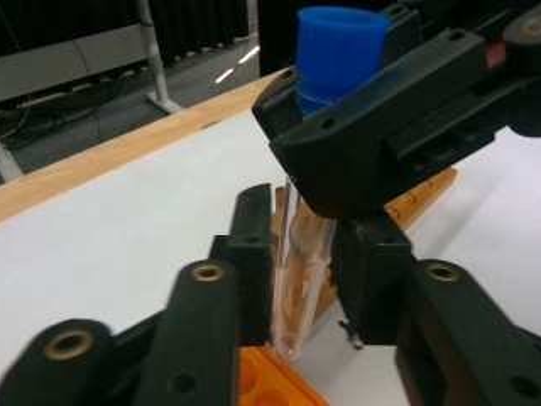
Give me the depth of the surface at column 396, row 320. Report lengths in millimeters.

I'd say 77 mm.

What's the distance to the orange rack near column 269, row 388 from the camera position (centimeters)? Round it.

Roughly 18 cm from the viewpoint.

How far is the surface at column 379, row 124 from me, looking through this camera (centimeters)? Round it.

Roughly 6 cm.

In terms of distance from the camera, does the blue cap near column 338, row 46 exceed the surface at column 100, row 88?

no

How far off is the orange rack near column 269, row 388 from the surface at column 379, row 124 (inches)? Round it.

Roughly 6 in in a straight line.

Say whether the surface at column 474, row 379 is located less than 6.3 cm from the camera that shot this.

yes

